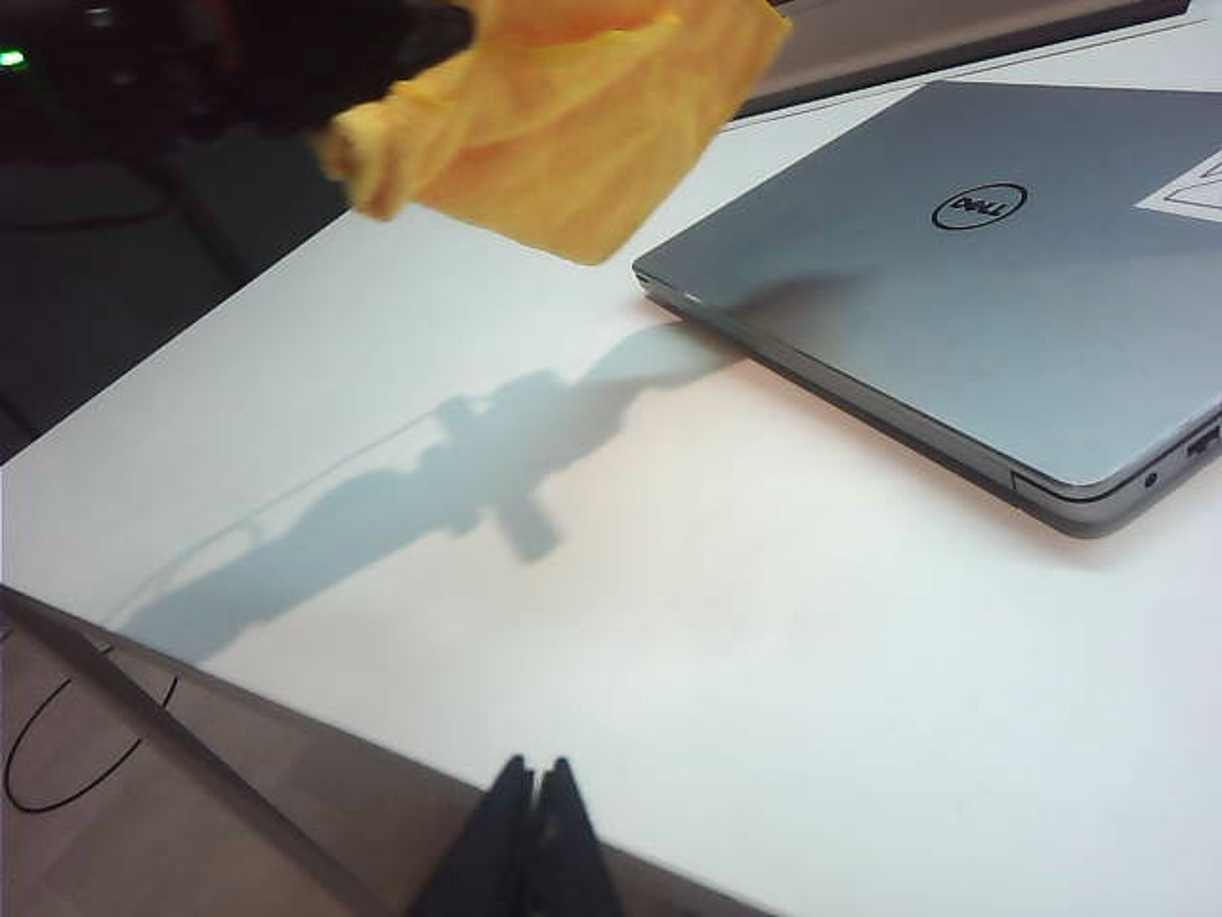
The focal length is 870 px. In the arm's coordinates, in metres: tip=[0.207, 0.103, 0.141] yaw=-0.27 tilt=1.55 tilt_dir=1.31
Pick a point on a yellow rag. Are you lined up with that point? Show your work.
Yellow rag: pixel (493, 115)
Where the gripper would land if lowered vertically: below the picture
Gap right in the picture ≈ -0.033 m
Gap up in the picture ≈ 0.259 m
Picture right, in the arm's axes = (cos(yaw), sin(yaw)) = (cos(-0.27), sin(-0.27)) = (0.964, -0.267)
Picture up, in the arm's axes = (-sin(yaw), cos(yaw)) = (0.267, 0.964)
Move = gap right * picture right + gap up * picture up = -0.033 * (0.964, -0.267) + 0.259 * (0.267, 0.964) = (0.037, 0.258) m
Target = tip + move = (0.207, 0.103) + (0.037, 0.258) = (0.244, 0.361) m
Distance to move = sqrt(0.037^2 + 0.258^2) = 0.261 m
Lined up (within 0.02 m)? 0.261 >= 0.02, so no
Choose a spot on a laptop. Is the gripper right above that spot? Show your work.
Laptop: pixel (986, 272)
Where the gripper would land if lowered vertically: below the picture
Gap right in the picture ≈ 0.119 m
Gap up in the picture ≈ 0.274 m
Picture right, in the arm's axes = (cos(yaw), sin(yaw)) = (cos(-0.27), sin(-0.27)) = (0.964, -0.267)
Picture up, in the arm's axes = (-sin(yaw), cos(yaw)) = (0.267, 0.964)
Move = gap right * picture right + gap up * picture up = 0.119 * (0.964, -0.267) + 0.274 * (0.267, 0.964) = (0.188, 0.232) m
Target = tip + move = (0.207, 0.103) + (0.188, 0.232) = (0.395, 0.335) m
Distance to move = sqrt(0.188^2 + 0.232^2) = 0.299 m
Lined up (within 0.02 m)? 0.299 >= 0.02, so no
